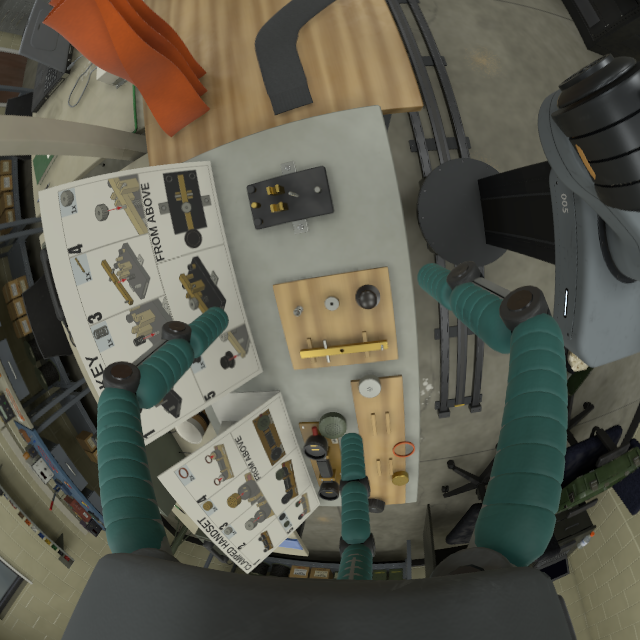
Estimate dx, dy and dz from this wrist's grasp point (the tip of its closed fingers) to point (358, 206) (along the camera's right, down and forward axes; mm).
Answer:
(54, -202, 256)

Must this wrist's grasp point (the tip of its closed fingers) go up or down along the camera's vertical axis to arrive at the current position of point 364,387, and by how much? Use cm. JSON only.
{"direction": "down", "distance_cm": 10.5}

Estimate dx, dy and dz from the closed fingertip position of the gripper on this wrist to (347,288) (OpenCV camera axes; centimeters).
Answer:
(3.8, -7.3, 29.8)

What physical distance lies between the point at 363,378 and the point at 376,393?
0.126ft

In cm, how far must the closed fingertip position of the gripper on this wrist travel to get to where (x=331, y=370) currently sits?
37.7

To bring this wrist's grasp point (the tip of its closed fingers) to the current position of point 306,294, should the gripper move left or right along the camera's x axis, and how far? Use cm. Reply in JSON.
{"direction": "left", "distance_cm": 3.0}

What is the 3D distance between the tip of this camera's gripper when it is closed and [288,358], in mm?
384

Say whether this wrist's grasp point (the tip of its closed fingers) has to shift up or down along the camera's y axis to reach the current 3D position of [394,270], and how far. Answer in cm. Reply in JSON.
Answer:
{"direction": "up", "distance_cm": 10.2}

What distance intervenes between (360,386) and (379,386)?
35mm

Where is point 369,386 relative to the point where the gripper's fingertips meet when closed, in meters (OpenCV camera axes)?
(0.084, 0.102, 0.337)

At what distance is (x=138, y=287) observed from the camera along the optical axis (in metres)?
0.357

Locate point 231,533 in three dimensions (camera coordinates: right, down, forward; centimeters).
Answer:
(-19.3, 46.4, 46.6)

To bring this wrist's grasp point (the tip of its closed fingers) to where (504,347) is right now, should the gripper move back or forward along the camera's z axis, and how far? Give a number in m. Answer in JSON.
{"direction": "back", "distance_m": 0.096}

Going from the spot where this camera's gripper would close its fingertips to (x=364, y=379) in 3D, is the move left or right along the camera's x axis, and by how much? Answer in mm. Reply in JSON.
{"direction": "right", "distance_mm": 74}

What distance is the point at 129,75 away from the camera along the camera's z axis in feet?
0.812

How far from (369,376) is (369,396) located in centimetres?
4.0

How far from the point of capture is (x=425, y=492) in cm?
180.6

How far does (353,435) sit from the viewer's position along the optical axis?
18.3cm

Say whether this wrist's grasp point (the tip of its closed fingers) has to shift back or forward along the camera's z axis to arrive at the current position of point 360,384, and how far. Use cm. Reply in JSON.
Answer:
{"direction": "forward", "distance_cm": 33.9}

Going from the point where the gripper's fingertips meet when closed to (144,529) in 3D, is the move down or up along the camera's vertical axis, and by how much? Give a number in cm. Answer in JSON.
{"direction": "down", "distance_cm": 2.7}
